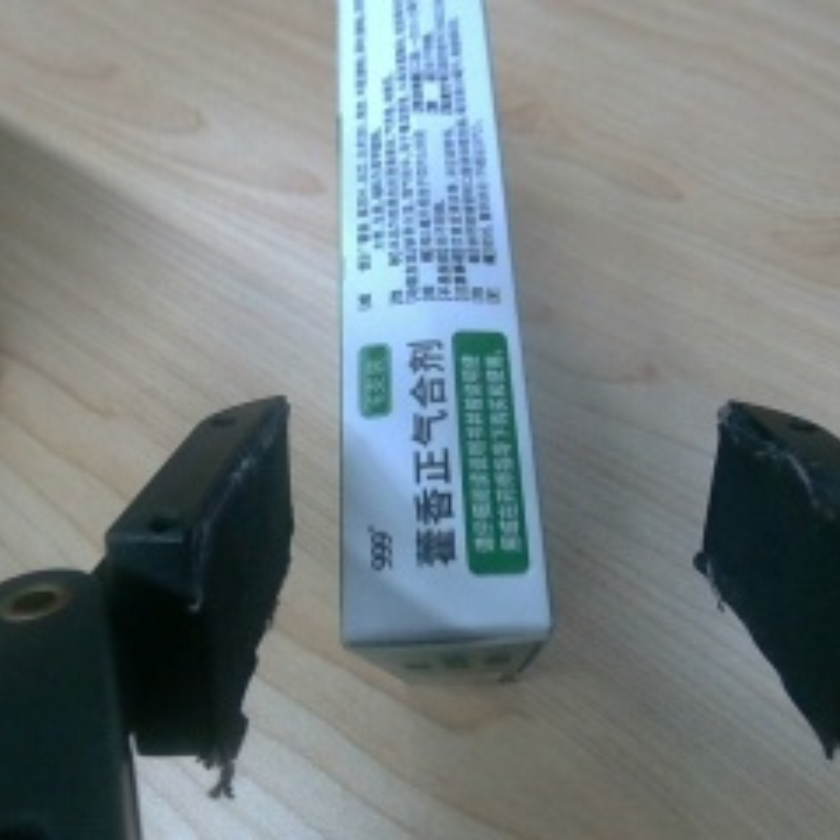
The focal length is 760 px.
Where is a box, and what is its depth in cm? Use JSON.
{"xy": [446, 589], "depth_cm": 10.0}
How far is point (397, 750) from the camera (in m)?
0.18
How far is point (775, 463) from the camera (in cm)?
8.6
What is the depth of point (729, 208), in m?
0.23
